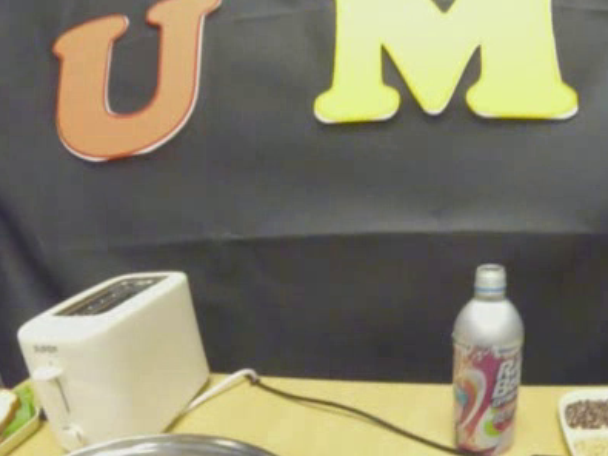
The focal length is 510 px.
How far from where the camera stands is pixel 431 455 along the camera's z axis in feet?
1.359

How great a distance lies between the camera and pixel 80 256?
80.5 centimetres

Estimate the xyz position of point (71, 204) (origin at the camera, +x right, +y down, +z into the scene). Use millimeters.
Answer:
(-408, -67, 799)

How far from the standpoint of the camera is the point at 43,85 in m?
0.798

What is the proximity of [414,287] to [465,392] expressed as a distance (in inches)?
10.85

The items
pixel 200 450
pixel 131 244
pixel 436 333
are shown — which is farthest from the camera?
pixel 131 244

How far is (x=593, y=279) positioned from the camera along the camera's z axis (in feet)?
1.928

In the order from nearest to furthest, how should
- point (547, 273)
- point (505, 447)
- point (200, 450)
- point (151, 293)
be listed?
point (200, 450) < point (505, 447) < point (151, 293) < point (547, 273)

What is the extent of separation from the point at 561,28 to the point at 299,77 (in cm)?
38.1

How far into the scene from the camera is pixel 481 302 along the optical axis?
40.2 cm

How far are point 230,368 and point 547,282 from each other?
0.513m

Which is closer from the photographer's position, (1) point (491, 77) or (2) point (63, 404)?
(2) point (63, 404)

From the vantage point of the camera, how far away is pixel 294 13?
69.3cm

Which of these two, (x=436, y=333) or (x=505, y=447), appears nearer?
(x=505, y=447)

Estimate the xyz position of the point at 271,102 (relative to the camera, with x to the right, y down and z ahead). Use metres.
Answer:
(-0.054, -0.211, 0.711)

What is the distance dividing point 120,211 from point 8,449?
17.42 inches

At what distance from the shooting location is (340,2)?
682mm

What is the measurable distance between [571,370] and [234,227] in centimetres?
55.1

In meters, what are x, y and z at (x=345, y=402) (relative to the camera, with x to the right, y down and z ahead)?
(0.044, 0.229, 0.541)

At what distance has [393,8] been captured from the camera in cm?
66.3

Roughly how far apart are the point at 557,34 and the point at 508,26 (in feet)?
0.231

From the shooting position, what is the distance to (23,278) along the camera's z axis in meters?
0.853

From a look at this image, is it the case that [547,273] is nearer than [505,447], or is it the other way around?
[505,447]
